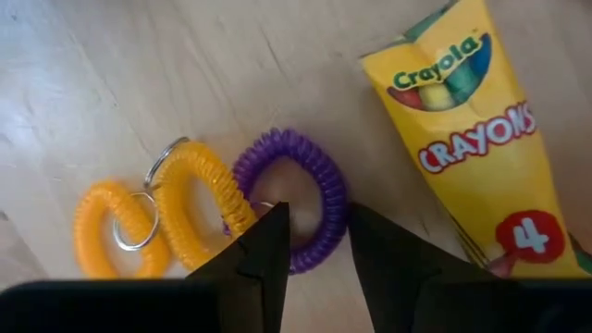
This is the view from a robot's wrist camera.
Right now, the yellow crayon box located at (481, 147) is 6 centimeters from the gripper tips.
